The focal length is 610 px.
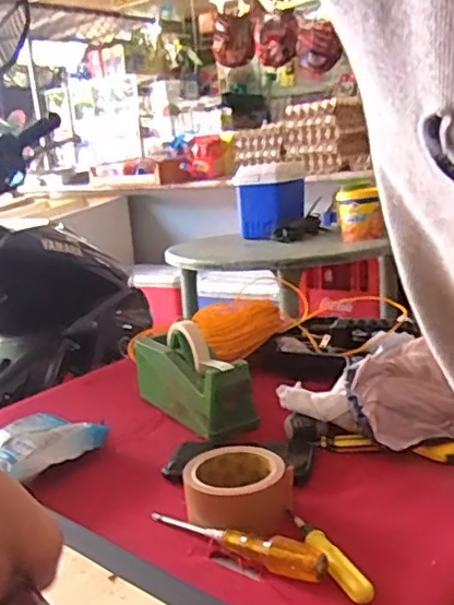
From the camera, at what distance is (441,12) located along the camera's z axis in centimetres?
17.6

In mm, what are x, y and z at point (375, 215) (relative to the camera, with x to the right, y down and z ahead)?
(532, -291, 2315)

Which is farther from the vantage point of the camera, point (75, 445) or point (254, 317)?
point (254, 317)

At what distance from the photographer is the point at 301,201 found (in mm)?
2701

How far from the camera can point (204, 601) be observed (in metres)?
0.447

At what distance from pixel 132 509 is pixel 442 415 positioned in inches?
14.02

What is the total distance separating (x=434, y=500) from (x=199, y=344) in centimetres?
35.1

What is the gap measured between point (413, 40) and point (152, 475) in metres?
0.582

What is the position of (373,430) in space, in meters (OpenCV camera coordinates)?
(0.159, 0.145, 0.667)

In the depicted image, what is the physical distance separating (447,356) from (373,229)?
2.088m

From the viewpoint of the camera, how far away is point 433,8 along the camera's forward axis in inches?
6.97

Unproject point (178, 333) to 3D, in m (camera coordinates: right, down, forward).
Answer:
(-0.068, 0.049, 0.837)

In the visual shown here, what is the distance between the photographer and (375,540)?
53.7 centimetres

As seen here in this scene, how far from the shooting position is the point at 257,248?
8.093 ft

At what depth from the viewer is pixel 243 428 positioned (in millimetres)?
771

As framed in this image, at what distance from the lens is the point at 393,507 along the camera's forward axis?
0.598 meters

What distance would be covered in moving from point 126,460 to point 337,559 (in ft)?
1.062

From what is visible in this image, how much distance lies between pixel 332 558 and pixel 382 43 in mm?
400

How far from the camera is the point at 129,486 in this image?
25.98 inches
